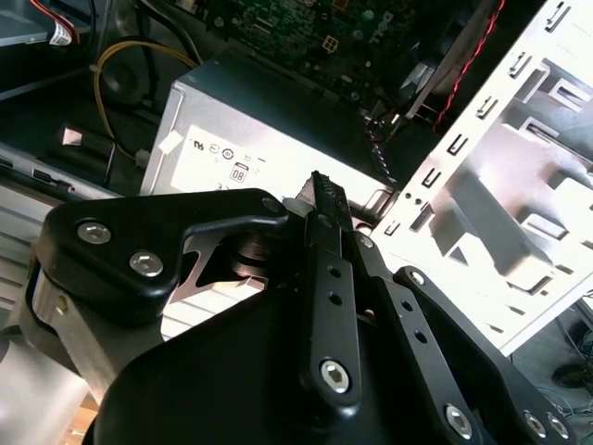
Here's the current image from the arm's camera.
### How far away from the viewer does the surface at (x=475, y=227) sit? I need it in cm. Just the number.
33.3

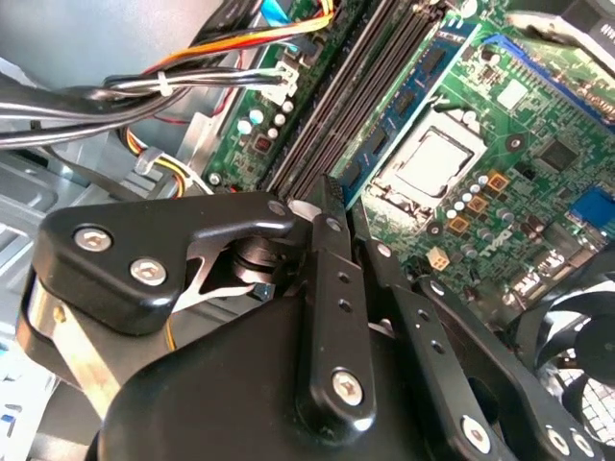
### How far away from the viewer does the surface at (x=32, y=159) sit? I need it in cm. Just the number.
24.5

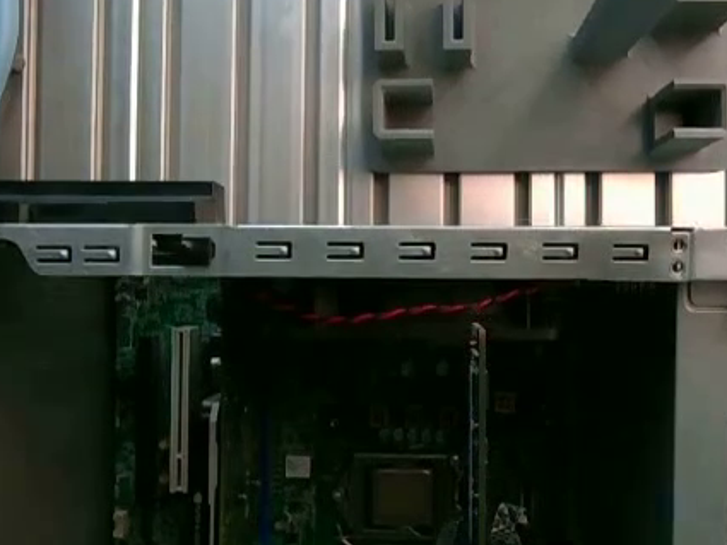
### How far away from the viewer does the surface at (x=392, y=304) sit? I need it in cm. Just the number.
22.0

